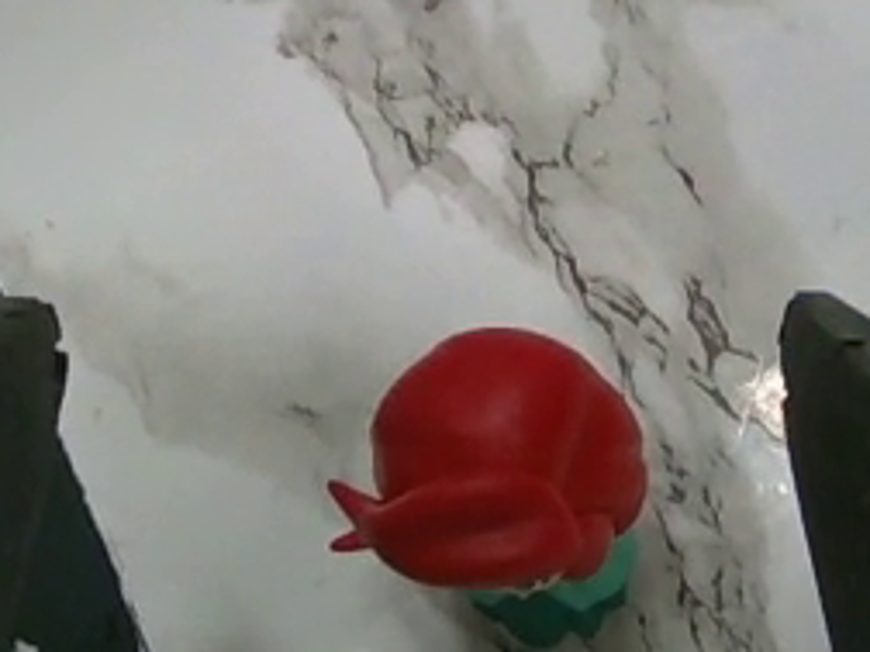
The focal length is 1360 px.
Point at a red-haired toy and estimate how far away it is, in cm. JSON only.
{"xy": [509, 450], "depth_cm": 15.9}
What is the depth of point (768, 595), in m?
0.19
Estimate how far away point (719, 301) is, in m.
0.21
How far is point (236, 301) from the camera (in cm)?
24.0
